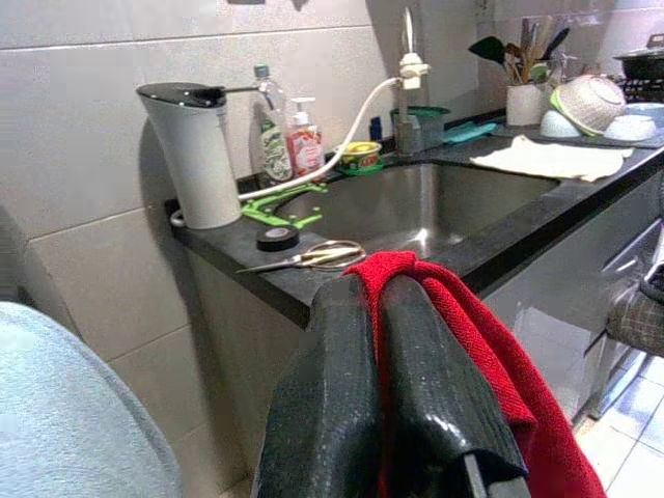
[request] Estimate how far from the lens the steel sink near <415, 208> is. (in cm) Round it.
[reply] Approximately 106cm.
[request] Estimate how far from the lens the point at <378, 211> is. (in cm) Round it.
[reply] Approximately 102cm.
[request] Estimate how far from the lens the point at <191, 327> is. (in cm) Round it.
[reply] Approximately 94cm.
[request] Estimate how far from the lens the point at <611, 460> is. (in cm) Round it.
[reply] Approximately 105cm.
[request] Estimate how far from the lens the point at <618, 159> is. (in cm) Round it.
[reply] Approximately 87cm.
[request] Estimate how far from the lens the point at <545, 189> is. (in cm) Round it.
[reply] Approximately 83cm.
